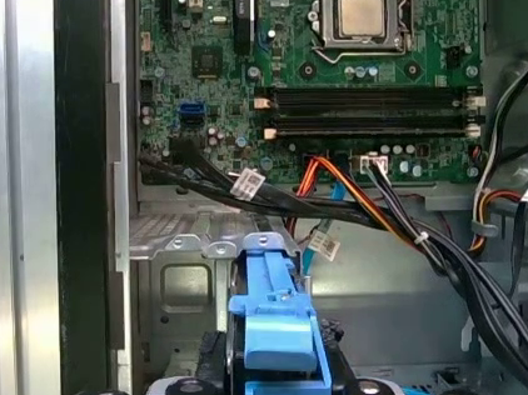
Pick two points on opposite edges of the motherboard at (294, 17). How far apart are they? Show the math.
Real size ≈ 24.2 cm
Edges: (140, 17), (478, 17)
Size in the image = 478 - 140 = 338 px
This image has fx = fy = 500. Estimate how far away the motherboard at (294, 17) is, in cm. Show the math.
Distance from the camera = focal length · real size / size in the image = 500 · 24.2 / 338 = 35.8 cm
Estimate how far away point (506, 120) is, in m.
0.353
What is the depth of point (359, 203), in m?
0.303
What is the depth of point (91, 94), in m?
0.190
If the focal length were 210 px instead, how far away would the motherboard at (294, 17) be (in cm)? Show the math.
Distance from the camera = focal length · real size / size in the image = 210 · 24.2 / 338 = 15.0 cm
